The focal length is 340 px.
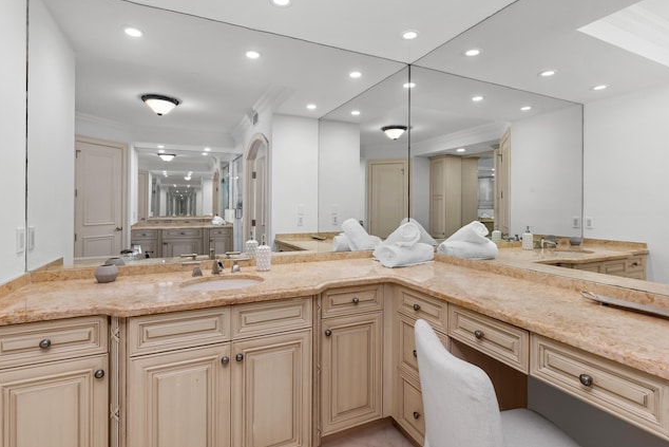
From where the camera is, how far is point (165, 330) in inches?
54.6

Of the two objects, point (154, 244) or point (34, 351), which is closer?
point (34, 351)

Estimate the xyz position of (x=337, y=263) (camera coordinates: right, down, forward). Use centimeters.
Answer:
(2, 28, 241)

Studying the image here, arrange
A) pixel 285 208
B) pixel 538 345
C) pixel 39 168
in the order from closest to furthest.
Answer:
pixel 538 345, pixel 39 168, pixel 285 208

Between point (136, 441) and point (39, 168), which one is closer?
point (136, 441)

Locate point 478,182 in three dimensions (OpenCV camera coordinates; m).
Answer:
(0.91, -0.26, 2.14)

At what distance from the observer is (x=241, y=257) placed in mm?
2199

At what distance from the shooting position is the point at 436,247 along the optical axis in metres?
2.56

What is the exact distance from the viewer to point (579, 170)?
1598 mm

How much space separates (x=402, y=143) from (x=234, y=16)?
1.42 metres

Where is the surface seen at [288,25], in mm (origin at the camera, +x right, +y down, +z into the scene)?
(-278, -1195, 2053)

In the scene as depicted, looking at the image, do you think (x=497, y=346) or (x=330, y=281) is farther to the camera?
(x=330, y=281)

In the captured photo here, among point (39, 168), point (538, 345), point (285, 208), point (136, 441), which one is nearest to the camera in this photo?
point (538, 345)

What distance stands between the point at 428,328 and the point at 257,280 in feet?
3.70

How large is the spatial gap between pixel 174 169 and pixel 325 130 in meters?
1.19

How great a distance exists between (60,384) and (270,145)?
1.77 m

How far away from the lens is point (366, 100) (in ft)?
9.04

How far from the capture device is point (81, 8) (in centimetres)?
177

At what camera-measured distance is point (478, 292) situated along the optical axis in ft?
5.17

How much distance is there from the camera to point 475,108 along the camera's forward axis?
2199 millimetres

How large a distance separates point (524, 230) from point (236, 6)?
2.09 m

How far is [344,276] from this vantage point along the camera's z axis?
6.30 ft

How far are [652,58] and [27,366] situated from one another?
2515 mm
